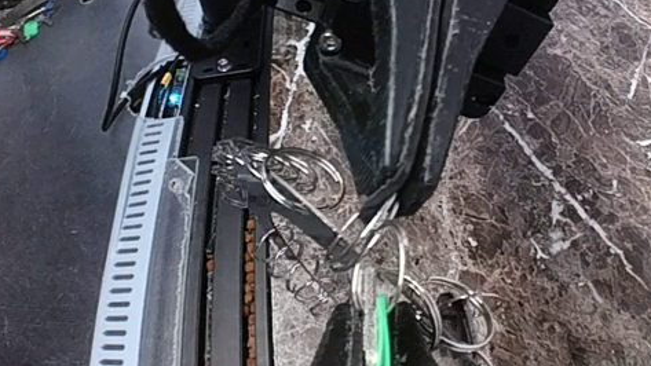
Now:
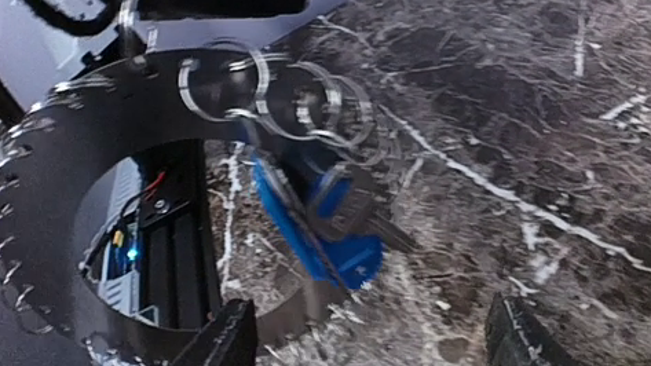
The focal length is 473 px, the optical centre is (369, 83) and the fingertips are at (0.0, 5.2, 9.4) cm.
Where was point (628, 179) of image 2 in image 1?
[641, 200]
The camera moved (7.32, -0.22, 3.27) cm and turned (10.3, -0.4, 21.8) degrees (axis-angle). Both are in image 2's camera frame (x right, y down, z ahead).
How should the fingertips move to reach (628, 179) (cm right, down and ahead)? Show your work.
Same point in image 1: (641, 200)
Lens distortion: too large to triangulate
Estimated depth ≈ 25.8 cm
Right of the camera ≈ 16.0 cm
Down from the camera ≈ 5.9 cm
Offset = (right, down, depth) - fingertips = (16.0, 5.9, 25.8) - (0.0, 5.2, 9.4) = (16.0, 0.7, 16.4) cm
Would closing now pinch that exact spot? no
